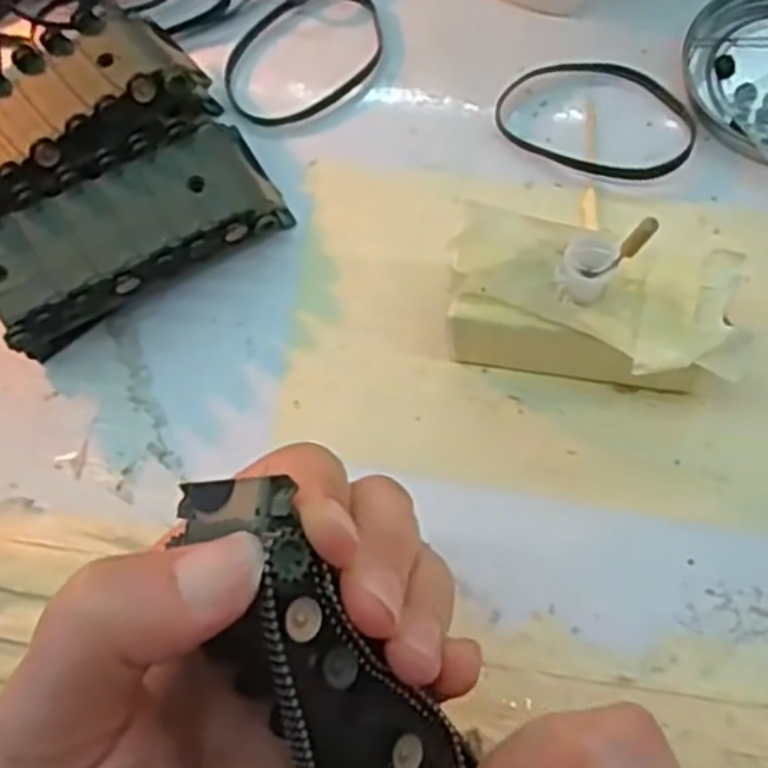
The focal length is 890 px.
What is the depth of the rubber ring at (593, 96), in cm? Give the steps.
Endpoints: (506, 87), (692, 148)
Real size ≈ 7.0 cm
Size in pixels = sqrt((692 - 506)^2 + (148 - 87)^2) = 196 px
Distance from the camera = focal length * real size / size in pixels = 890 * 7.0 / 196 = 31.8 cm
